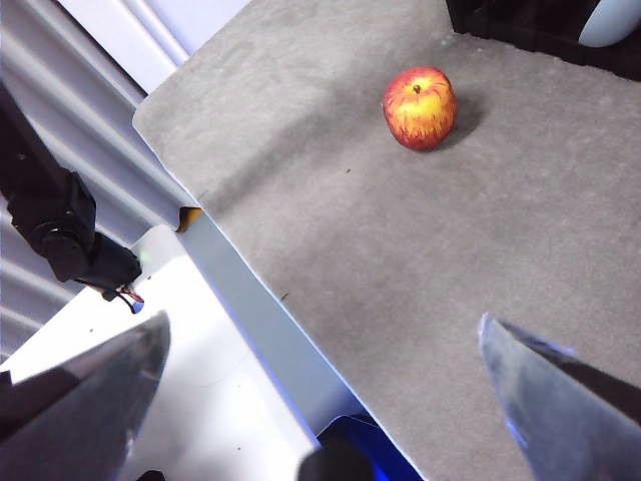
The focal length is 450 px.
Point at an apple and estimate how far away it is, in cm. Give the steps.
Location: (419, 100)
Edges: (407, 69), (433, 146)
Size in pixels = √((433 − 407)² + (146 − 69)²) = 81 px
Actual size ≈ 7.9 cm
Depth = focal length × actual size / size in pixels = 450 × 7.9 / 81 = 43.9 cm
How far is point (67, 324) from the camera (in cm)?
58.5
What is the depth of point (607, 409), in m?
0.084
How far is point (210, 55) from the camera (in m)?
0.783
